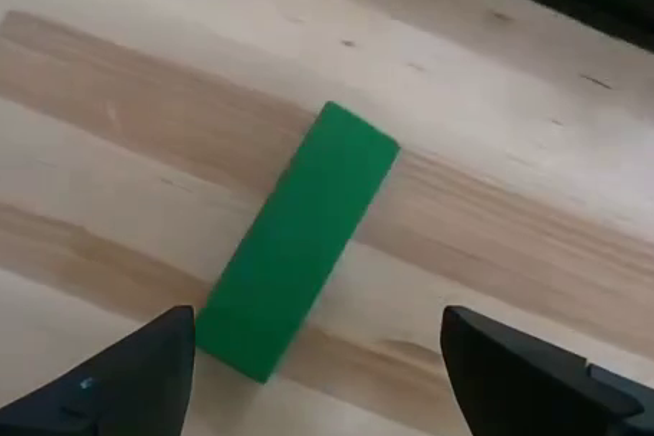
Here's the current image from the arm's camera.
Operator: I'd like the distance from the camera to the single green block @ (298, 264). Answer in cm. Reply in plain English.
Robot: From the lens, the single green block @ (298, 264) is about 13.1 cm away.
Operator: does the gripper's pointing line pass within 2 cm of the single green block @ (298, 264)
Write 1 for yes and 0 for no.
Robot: 1
